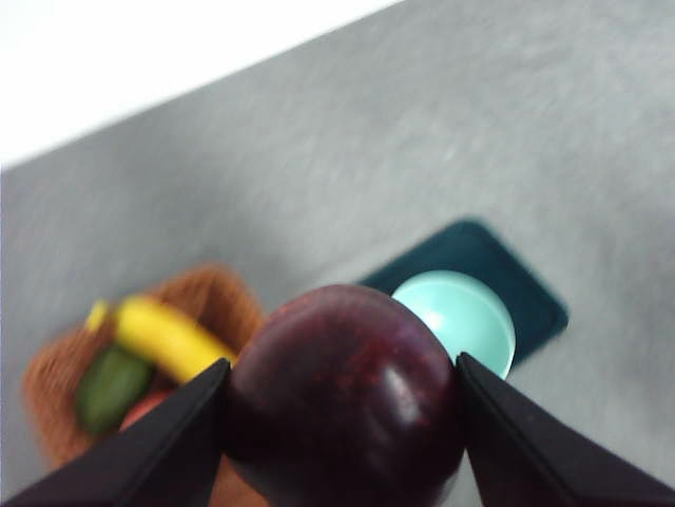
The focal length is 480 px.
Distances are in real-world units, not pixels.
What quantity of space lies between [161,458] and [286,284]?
1.412 ft

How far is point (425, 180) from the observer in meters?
0.59

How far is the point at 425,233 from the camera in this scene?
0.55 m

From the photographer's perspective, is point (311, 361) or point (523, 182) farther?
point (523, 182)

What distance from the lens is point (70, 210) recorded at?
0.55m

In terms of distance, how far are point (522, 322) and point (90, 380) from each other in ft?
1.35

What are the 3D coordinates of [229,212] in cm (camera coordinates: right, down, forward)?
(-13.4, -4.8, 55.3)

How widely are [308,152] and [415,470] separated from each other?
53.3 cm

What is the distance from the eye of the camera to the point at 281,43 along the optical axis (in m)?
0.68

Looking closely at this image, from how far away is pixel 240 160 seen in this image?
59.0 cm

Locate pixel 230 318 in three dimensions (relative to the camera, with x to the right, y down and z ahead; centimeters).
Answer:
(-10.8, 6.1, 45.1)

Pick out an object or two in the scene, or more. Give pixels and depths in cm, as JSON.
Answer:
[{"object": "plum", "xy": [344, 396], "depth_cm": 9.8}, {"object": "teal bowl", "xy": [455, 317], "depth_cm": 48.1}, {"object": "wicker basket", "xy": [217, 295], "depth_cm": 44.9}]

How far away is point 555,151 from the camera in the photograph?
0.62 m

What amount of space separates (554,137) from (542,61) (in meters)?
0.14

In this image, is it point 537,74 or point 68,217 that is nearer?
point 68,217

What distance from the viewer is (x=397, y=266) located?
52.8cm

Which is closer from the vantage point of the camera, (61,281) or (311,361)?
(311,361)

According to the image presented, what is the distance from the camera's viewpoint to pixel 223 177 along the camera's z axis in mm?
576
